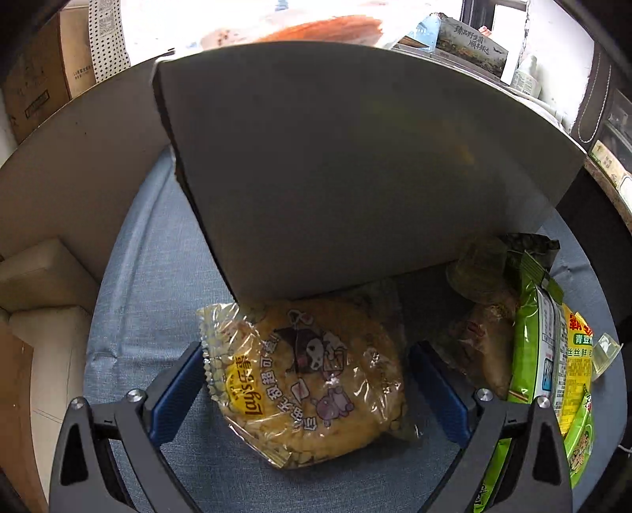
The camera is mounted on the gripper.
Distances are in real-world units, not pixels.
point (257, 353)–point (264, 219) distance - 2.2 in.
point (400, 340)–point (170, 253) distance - 6.2 in.
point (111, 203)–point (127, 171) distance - 3.4 in.
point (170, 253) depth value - 5.9 in.
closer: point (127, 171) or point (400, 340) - Point (400, 340).
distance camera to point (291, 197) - 2.9 in.
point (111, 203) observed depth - 12.6 in.
